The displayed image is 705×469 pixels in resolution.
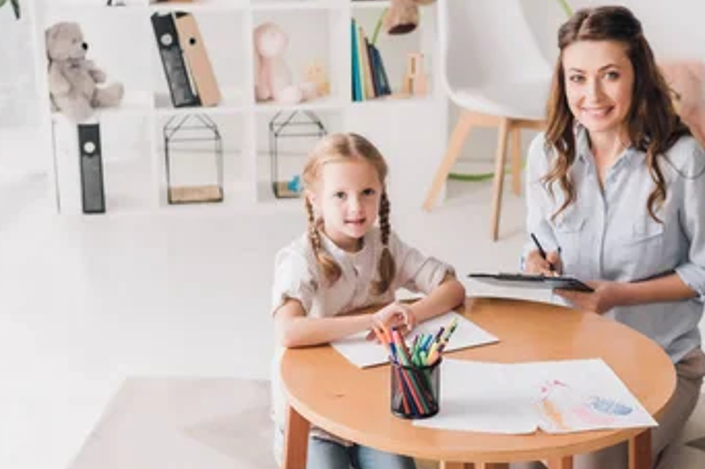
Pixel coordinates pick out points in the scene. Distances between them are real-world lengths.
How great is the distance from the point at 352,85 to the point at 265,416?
5.43ft

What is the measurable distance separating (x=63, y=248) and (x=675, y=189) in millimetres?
2060

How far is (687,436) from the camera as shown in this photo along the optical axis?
2.74 m

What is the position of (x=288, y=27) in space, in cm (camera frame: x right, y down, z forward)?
(-22, -72, 483)

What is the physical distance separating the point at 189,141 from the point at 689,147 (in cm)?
272

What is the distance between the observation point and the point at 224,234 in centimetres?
409

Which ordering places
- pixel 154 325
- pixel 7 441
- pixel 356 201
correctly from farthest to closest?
pixel 154 325, pixel 7 441, pixel 356 201

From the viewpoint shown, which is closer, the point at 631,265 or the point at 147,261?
the point at 631,265

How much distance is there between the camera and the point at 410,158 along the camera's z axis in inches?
171

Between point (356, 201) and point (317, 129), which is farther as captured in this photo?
point (317, 129)

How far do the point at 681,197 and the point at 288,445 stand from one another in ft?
2.84

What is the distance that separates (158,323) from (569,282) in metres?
1.39

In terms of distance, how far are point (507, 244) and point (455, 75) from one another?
1.85 ft

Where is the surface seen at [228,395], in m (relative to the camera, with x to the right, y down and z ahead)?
(-0.26, 0.35, 2.97)

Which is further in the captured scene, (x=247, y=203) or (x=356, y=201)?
(x=247, y=203)

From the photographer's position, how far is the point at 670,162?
7.92 feet

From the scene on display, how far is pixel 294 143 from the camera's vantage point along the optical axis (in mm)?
4887

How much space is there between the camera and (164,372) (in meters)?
3.10

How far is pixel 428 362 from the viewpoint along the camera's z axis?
6.11ft

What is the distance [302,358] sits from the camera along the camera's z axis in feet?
6.89

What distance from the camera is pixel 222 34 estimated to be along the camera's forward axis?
489 cm

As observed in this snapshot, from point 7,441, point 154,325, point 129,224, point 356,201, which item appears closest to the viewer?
point 356,201

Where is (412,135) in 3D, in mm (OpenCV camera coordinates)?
(189, -312, 4335)
